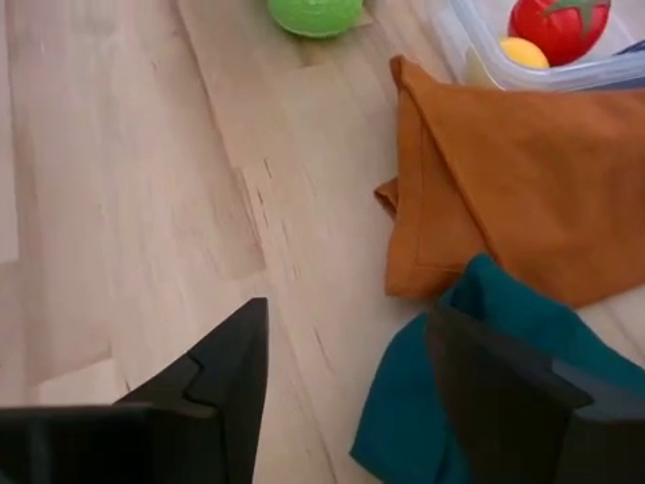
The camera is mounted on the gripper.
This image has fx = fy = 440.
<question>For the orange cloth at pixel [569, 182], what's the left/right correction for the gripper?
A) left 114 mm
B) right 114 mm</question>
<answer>B) right 114 mm</answer>
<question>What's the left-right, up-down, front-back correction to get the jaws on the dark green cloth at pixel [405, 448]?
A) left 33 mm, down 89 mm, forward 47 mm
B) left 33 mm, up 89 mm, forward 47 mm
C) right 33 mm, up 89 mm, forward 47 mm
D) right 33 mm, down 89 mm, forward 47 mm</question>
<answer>D) right 33 mm, down 89 mm, forward 47 mm</answer>
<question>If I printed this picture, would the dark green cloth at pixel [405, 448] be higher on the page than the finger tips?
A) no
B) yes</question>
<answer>A) no</answer>
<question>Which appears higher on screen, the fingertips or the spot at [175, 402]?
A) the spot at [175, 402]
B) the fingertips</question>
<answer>B) the fingertips</answer>
